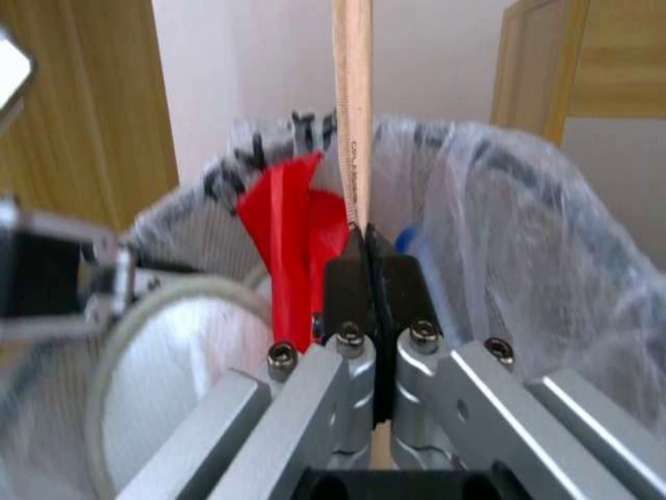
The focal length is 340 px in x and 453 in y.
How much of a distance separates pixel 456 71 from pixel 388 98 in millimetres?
156

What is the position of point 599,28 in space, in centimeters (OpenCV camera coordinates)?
(23.2, -14.3, 29.0)

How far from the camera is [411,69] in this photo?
77.5cm

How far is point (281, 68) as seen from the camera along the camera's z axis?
87.9cm

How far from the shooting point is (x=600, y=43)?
292 mm

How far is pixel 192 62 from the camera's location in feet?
3.136

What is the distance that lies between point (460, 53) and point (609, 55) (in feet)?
1.597

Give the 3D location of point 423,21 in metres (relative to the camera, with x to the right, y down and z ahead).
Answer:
(0.199, -0.372, 0.739)

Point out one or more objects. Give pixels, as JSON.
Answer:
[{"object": "wooden stick", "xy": [351, 132]}]

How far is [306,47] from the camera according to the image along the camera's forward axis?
2.763 feet

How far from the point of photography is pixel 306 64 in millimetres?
854

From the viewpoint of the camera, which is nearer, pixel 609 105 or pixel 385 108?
pixel 609 105

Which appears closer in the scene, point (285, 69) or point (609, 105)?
point (609, 105)

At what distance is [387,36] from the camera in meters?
0.770

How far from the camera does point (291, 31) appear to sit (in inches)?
33.20

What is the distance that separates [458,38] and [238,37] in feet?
1.827
